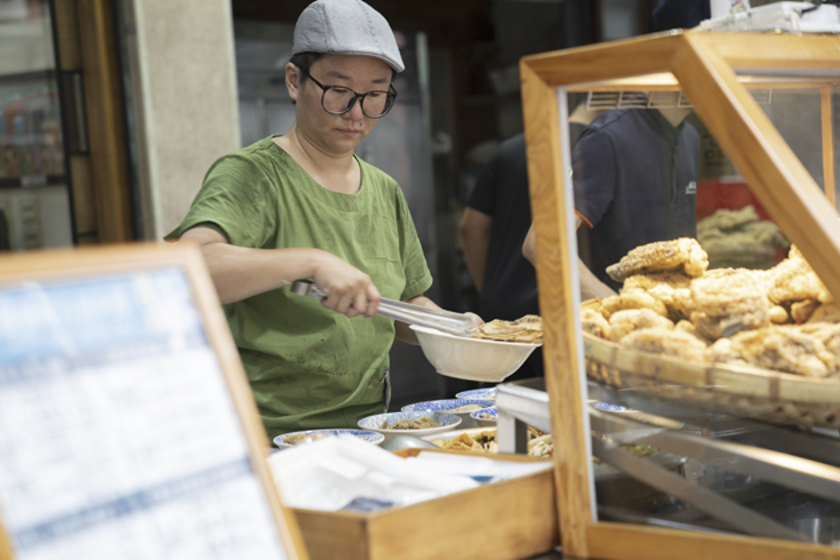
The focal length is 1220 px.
<question>What length does the metal tongs have? Give it in metres. Answer in JSON.</question>
<answer>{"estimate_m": 0.26}</answer>
<question>Estimate the actual length of the black-framed glasses. Give it in metres. Answer in JSON.</question>
<answer>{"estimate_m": 0.17}</answer>
<question>Could you estimate how far the golden fried food @ <662, 259> is from the camera? Give it in metres. Answer in JSON.</question>
<answer>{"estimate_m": 1.52}</answer>
<question>longest dimension the golden fried food @ <662, 259>
Give it in metres. Answer in JSON.</question>
<answer>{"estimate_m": 0.12}</answer>
<question>hey which is further back, the black-framed glasses or the blue and white patterned bowl @ <330, 432>
Answer in JSON.</question>
<answer>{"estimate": "black-framed glasses"}</answer>
